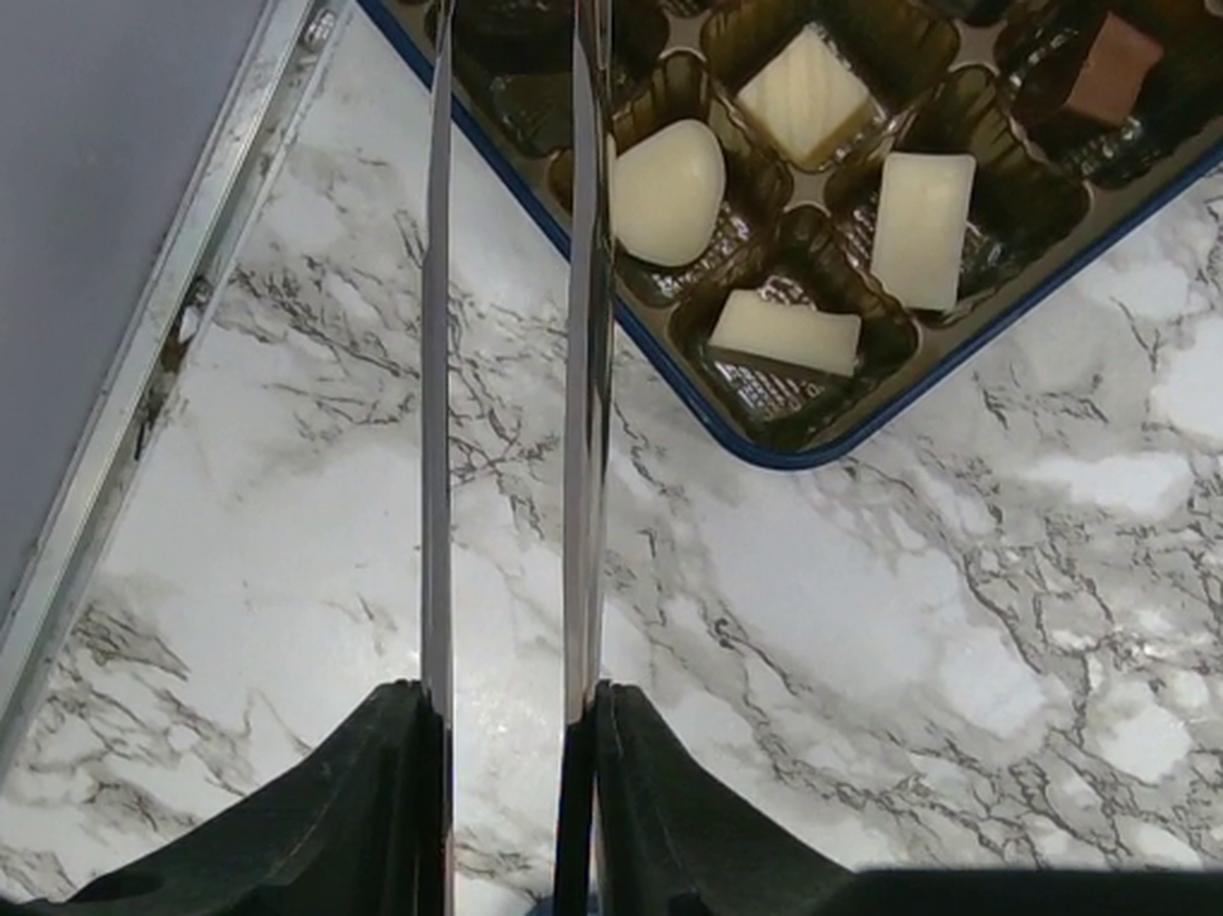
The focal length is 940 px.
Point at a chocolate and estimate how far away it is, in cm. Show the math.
Location: (1092, 73)
Edge pixels: (1043, 55), (1137, 102)
Span in pixels = sqrt((1137 - 1043)^2 + (102 - 55)^2) = 105 px
Physical span: about 2.3 cm
Depth = focal length * physical span / span in pixels = 940 * 2.3 / 105 = 20.6 cm
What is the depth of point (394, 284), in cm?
26.8
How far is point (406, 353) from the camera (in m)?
0.27
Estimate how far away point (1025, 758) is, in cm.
26.4
